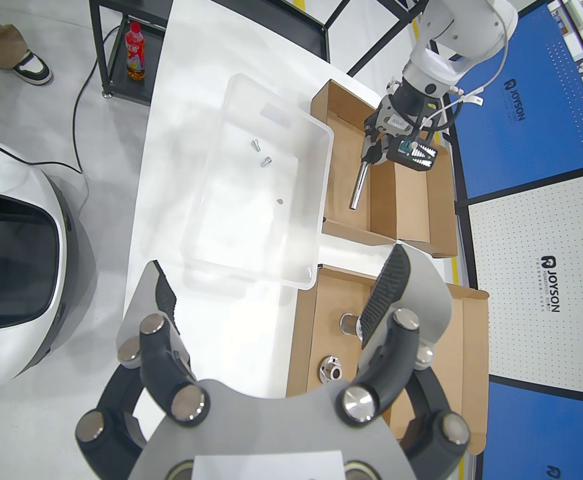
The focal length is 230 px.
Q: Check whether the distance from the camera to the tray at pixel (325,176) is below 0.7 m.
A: yes
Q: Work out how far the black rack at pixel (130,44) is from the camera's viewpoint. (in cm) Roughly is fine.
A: 70 cm
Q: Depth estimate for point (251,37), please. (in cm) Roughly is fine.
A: 44 cm
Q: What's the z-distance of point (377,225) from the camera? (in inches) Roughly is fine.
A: 22 in
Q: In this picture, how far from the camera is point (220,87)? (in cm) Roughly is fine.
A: 39 cm
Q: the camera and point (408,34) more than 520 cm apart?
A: no
